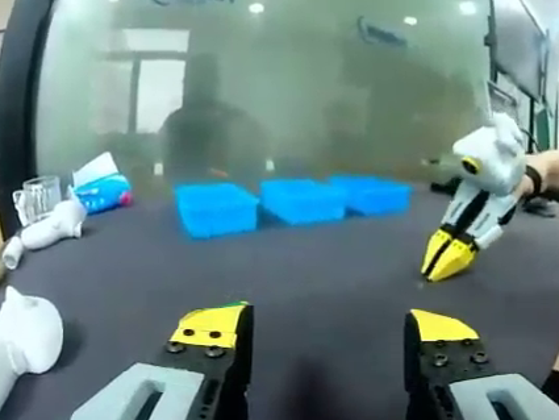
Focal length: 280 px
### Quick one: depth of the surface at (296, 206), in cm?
48.0 centimetres from the camera.

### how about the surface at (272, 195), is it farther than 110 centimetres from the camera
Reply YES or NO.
NO

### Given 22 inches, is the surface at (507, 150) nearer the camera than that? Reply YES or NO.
YES

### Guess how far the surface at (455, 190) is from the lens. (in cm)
Looks like 74.3 centimetres.

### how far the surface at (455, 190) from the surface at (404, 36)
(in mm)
The distance is about 598 millimetres.

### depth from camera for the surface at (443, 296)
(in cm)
26.3 centimetres, roughly.

